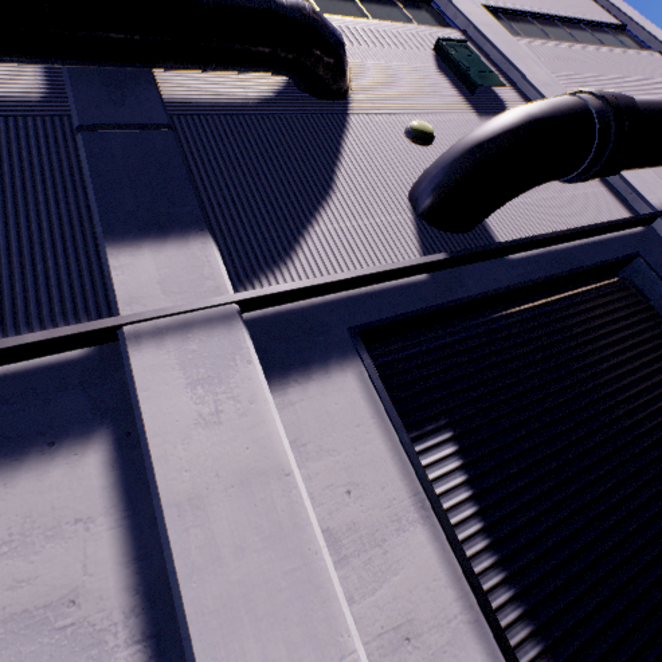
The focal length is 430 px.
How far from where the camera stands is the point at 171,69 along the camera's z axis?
5375mm

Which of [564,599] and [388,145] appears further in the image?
[388,145]

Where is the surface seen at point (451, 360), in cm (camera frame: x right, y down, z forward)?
(138, 32, 482)

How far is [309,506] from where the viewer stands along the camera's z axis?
3.27 metres

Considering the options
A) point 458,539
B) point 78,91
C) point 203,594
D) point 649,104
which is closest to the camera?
point 203,594

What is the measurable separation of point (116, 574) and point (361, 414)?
6.85 feet

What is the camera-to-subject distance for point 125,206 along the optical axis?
4.23 meters

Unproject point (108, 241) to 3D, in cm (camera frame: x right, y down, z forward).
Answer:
(-201, -83, 399)

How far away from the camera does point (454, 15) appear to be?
30.7 ft

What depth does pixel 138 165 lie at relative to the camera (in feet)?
14.9

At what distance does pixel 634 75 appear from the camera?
10486 millimetres

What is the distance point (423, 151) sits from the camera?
6317 mm

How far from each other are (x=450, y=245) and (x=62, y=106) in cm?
487

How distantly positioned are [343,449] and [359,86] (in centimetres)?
591

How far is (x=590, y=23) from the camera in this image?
12140mm

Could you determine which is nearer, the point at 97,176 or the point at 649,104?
the point at 97,176

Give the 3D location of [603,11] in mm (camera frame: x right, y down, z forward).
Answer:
(8991, -10549, 13008)

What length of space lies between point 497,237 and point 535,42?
7.75 metres

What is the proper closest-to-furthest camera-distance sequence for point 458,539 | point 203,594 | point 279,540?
point 203,594, point 279,540, point 458,539

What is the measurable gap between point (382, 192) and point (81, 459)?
172 inches

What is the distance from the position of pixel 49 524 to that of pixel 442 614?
2.82m

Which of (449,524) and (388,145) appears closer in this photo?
(449,524)

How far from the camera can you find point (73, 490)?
316cm
